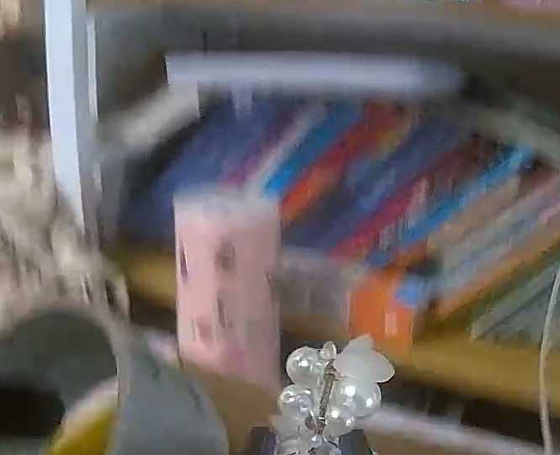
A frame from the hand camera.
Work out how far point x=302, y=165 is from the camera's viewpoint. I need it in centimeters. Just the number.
58.2

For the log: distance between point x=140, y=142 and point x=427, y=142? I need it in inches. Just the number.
10.8

